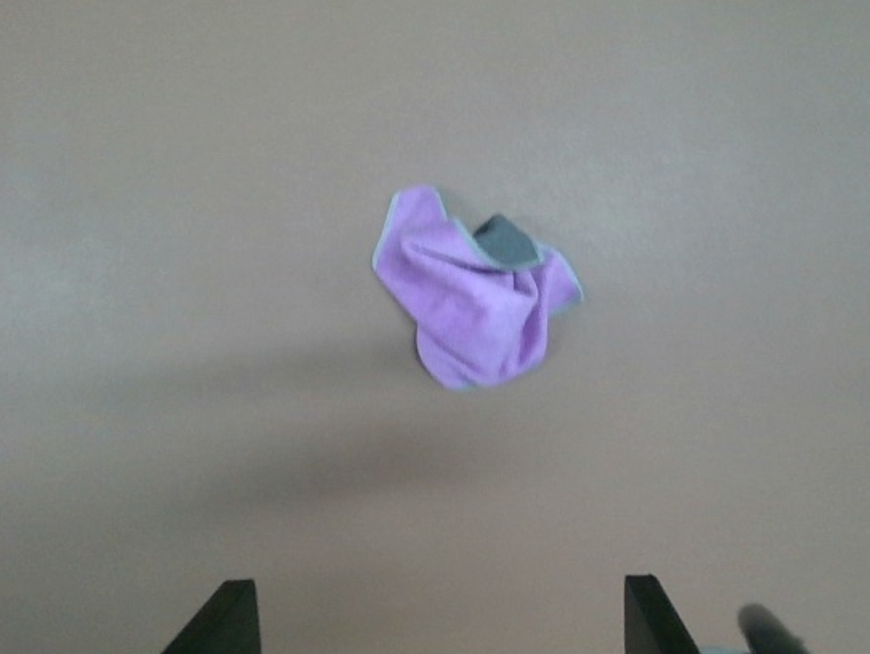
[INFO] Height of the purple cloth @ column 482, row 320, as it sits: 6.1 centimeters
